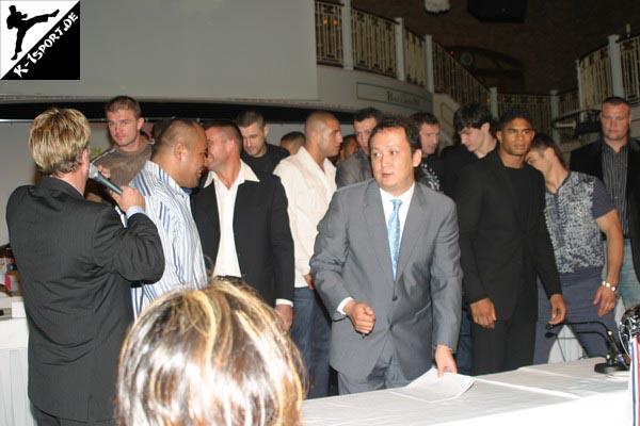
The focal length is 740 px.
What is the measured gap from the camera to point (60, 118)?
2.48m

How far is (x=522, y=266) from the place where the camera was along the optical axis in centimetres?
383

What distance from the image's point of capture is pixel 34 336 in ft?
8.36

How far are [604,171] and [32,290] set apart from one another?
3.80 meters

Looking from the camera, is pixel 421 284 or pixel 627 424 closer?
pixel 627 424

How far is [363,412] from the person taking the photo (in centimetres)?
211

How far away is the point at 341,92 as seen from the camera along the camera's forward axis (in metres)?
10.8

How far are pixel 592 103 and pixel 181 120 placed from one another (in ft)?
32.1

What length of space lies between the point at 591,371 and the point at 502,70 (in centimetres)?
1491

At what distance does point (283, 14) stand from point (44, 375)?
7.42 m

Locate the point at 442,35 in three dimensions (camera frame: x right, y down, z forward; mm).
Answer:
(2656, -3862, 16109)

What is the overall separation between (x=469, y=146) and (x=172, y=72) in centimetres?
496

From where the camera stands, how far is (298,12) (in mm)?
9328

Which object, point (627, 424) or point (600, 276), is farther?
point (600, 276)

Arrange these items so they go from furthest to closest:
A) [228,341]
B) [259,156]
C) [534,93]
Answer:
1. [534,93]
2. [259,156]
3. [228,341]

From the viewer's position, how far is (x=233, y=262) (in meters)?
3.90

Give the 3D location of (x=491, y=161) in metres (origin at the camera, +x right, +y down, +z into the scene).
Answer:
(0.90, -0.27, 3.90)

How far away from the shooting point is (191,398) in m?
0.87

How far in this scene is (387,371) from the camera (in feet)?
9.77

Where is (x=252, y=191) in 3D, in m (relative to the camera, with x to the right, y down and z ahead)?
(-0.36, -0.12, 3.96)

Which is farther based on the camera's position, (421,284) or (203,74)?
(203,74)

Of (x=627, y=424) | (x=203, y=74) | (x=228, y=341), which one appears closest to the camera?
(x=228, y=341)

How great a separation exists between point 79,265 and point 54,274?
91mm
